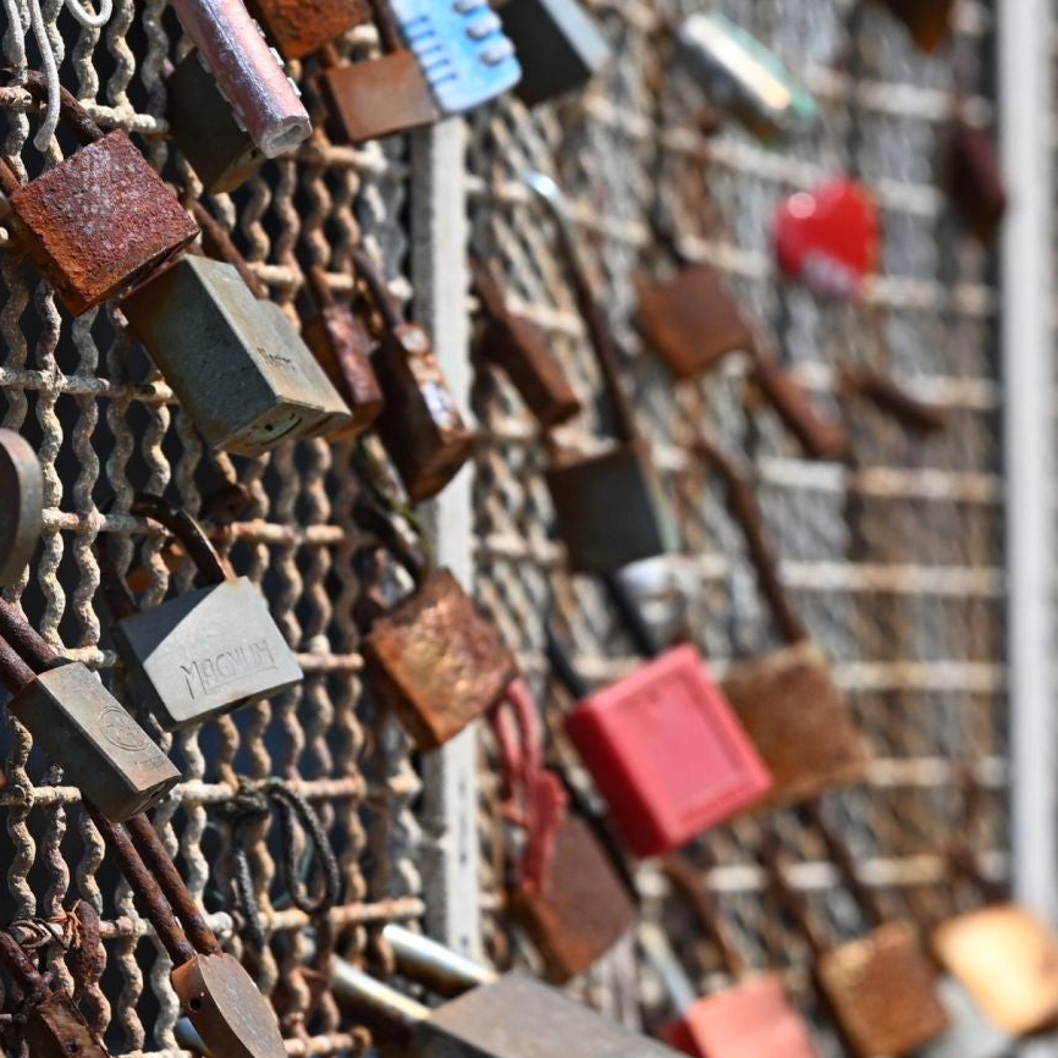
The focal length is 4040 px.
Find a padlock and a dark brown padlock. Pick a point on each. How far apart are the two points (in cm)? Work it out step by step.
Padlock: at (615, 472), depth ≈ 98.3 cm
Dark brown padlock: at (413, 397), depth ≈ 91.1 cm
Difference in the image plane ≈ 4.6 cm
Depth difference = 98.3 − 91.1 = 7.2 cm
Total distance = √(difference in the image plane² + depth difference²) = √(4.6² + 7.2²) = 8.5 cm
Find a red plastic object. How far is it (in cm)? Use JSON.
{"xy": [666, 753], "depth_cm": 99.4}
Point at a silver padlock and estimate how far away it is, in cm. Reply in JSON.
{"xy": [204, 637], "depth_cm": 86.1}
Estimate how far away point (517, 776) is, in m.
0.971
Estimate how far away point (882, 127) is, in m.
1.140
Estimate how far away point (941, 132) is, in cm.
116.2
